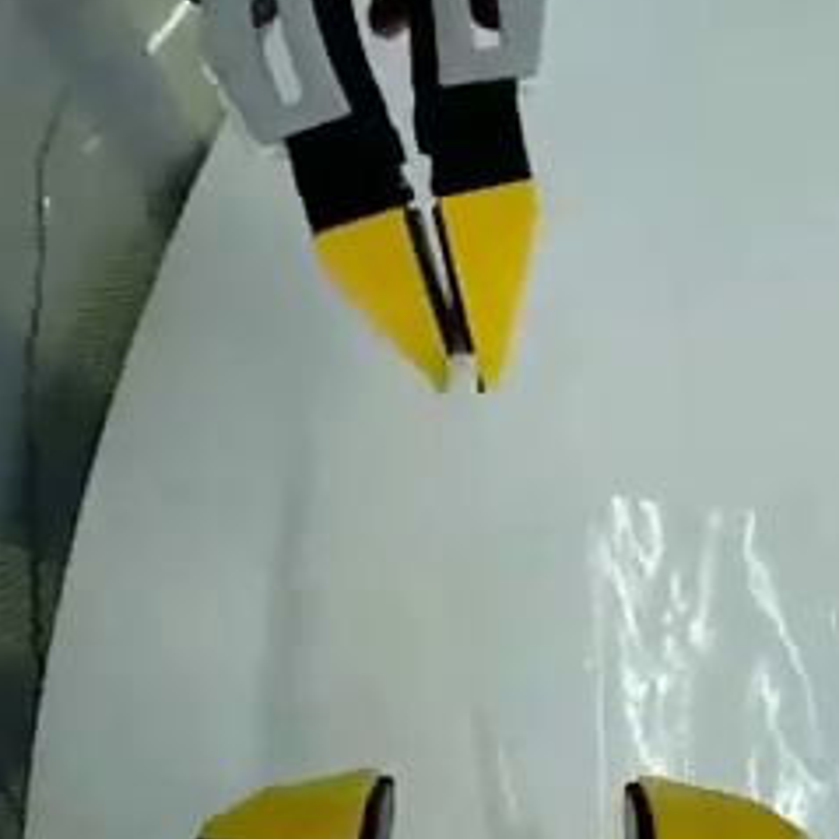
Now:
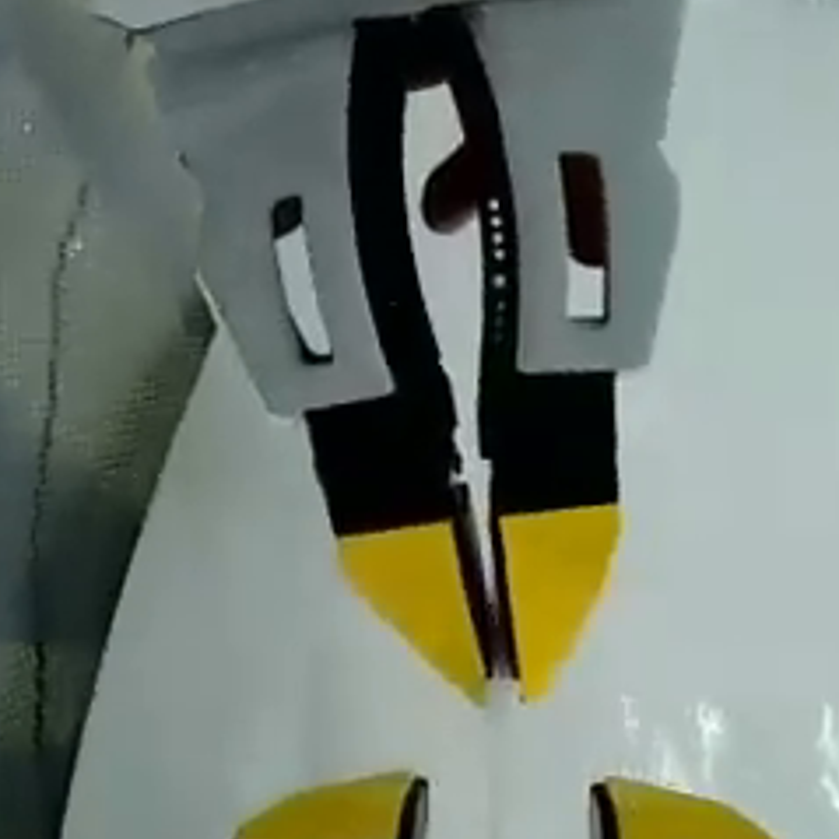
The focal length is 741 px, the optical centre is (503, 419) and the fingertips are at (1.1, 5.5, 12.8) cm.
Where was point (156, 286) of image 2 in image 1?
[123, 185]
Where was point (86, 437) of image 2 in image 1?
[64, 330]
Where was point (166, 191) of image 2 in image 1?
[133, 92]
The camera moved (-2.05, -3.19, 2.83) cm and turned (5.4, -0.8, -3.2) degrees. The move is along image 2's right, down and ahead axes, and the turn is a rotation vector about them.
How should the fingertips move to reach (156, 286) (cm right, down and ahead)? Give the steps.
Match in image 1: (123, 185)
Lens distortion: too large to triangulate
Depth ≈ 27.4 cm
Right of the camera ≈ -14.1 cm
Down from the camera ≈ -5.4 cm
From the fingertips = (right, down, depth) − fingertips = (-14.1, -5.4, 27.4) − (1.1, 5.5, 12.8) = (-15.2, -10.9, 14.6) cm
Between the fingers? no
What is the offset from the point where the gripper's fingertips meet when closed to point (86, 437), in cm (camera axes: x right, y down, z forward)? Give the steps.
Match in image 1: (64, 330)
Lens distortion: too large to triangulate
Depth ≈ 23.5 cm
Right of the camera ≈ -14.9 cm
Down from the camera ≈ 0.6 cm
From the fingertips = (right, down, depth) − fingertips = (-14.9, 0.6, 23.5) − (1.1, 5.5, 12.8) = (-16.0, -4.9, 10.7) cm
Between the fingers? no
